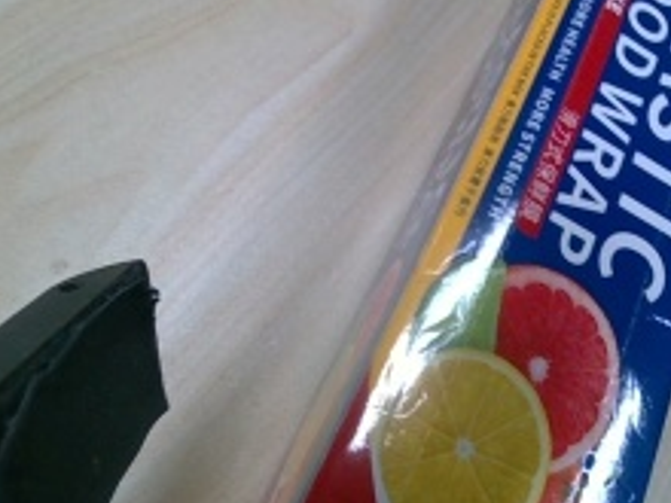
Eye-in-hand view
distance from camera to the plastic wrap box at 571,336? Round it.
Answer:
Around 0.11 metres.
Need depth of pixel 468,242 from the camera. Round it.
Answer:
It's roughly 0.12 metres from the lens.
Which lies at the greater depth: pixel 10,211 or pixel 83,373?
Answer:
My answer is pixel 10,211.
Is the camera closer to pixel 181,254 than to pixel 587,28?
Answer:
no
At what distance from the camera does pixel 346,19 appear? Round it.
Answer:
Roughly 0.18 metres.
